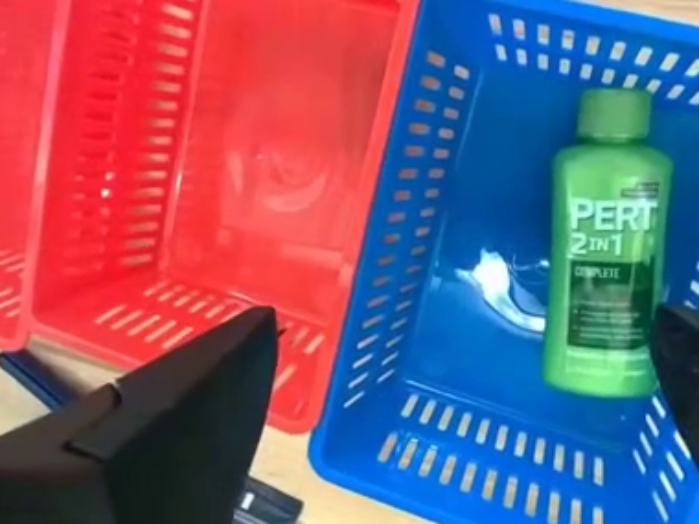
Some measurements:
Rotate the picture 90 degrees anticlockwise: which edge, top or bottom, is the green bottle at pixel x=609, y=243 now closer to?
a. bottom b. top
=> b. top
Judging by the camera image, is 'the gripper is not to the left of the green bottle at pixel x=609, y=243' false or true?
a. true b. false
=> b. false
